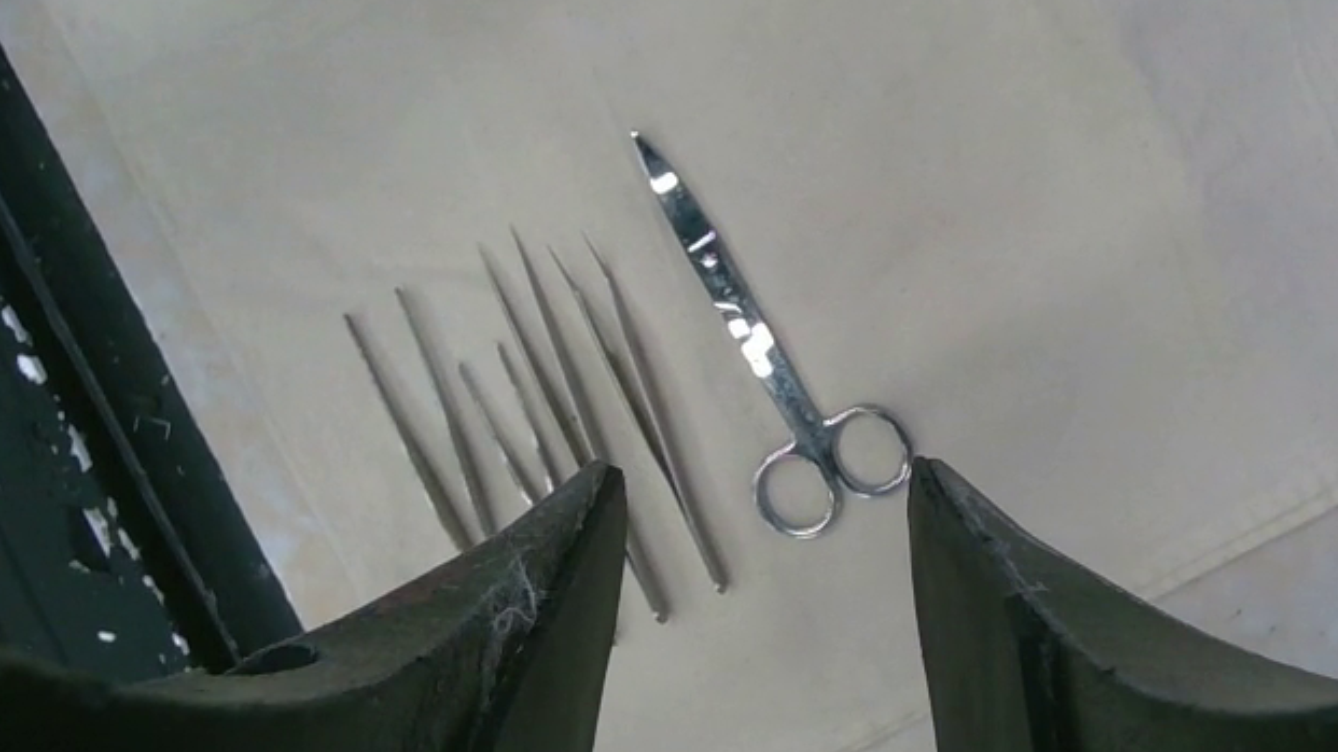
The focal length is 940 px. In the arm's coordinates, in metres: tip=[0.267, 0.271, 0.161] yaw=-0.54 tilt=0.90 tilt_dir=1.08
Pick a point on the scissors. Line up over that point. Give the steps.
Scissors: pixel (813, 442)
Spot straight below the gripper: (803, 430)
Gap right in the image ≈ 0.003 m
Gap up in the image ≈ -0.004 m
Image right, in the arm's axes = (cos(yaw), sin(yaw)) = (cos(-0.54), sin(-0.54)) = (0.858, -0.514)
Image up, in the arm's axes = (-sin(yaw), cos(yaw)) = (0.514, 0.858)
Move = gap right × image right + gap up × image up = 0.003 × (0.858, -0.514) + (-0.004) × (0.514, 0.858) = (0.001, -0.005) m
Target = tip + move = (0.267, 0.271) + (0.001, -0.005) = (0.268, 0.266) m
Distance to move = √(0.001² + (-0.005)²) = 0.005 m
Already lined up (within 0.02 m)? 0.005 < 0.02, so yes
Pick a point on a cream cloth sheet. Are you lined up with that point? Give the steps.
Cream cloth sheet: pixel (1175, 128)
Spot straight below the gripper: (803, 430)
Gap right in the image ≈ 0.113 m
Gap up in the image ≈ 0.092 m
Image right, in the arm's axes = (cos(yaw), sin(yaw)) = (cos(-0.54), sin(-0.54)) = (0.858, -0.514)
Image up, in the arm's axes = (-sin(yaw), cos(yaw)) = (0.514, 0.858)
Move = gap right × image right + gap up × image up = 0.113 × (0.858, -0.514) + 0.092 × (0.514, 0.858) = (0.144, 0.021) m
Target = tip + move = (0.267, 0.271) + (0.144, 0.021) = (0.411, 0.292) m
Distance to move = √(0.144² + 0.021²) = 0.146 m
Lined up (within 0.02 m)? 0.146 ≥ 0.02, so no
